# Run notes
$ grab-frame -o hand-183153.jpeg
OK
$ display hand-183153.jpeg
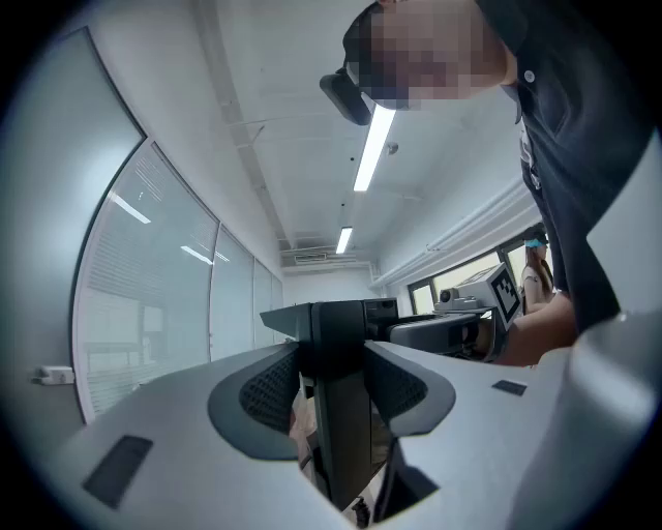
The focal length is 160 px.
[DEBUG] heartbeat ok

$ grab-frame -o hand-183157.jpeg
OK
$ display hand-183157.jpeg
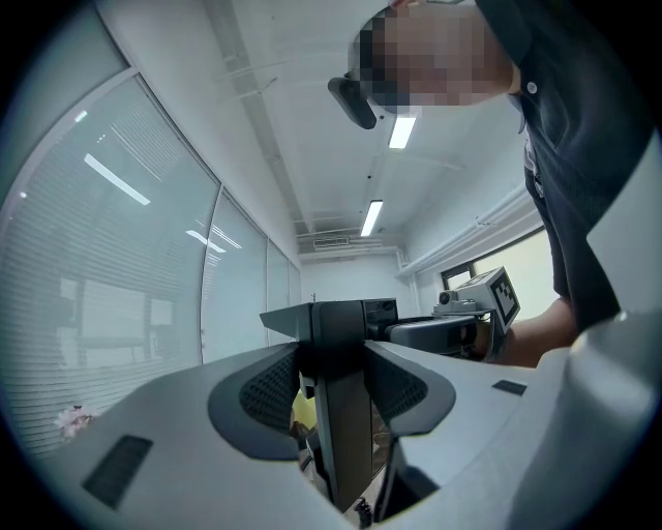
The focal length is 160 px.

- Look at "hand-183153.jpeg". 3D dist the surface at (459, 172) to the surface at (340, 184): 2.0 m
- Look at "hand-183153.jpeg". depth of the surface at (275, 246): 4.0 m
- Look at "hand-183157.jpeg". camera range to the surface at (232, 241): 1.3 m
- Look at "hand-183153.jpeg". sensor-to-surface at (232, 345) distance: 1.5 m
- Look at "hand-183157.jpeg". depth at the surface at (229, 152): 1.2 m
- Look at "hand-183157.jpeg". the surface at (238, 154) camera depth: 1.4 m
